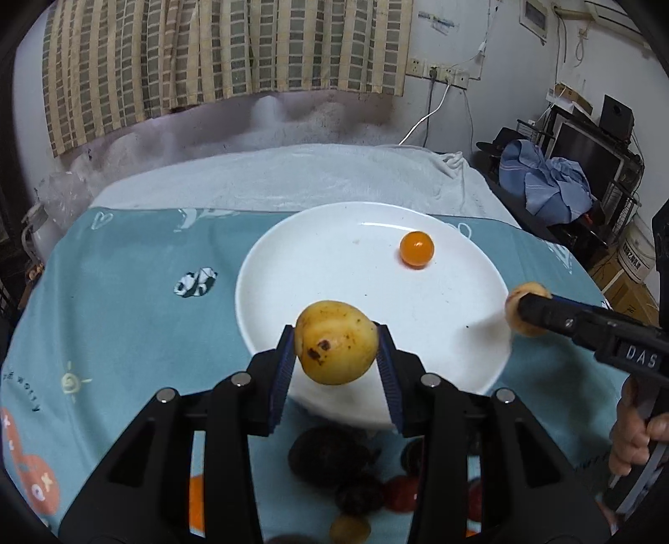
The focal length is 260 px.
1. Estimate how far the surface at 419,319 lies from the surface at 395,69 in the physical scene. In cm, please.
Around 86.5 centimetres, point to point.
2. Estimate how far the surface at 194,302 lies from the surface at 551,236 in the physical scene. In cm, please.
Around 57.1 centimetres, point to point.
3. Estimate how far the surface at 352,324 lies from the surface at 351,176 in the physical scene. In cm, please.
Around 37.0 centimetres, point to point.
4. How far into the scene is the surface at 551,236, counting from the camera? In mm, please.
Roughly 357 millimetres.
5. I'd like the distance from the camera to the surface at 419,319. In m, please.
Roughly 0.225 metres.
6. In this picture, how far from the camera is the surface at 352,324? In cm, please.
10.4 centimetres from the camera.
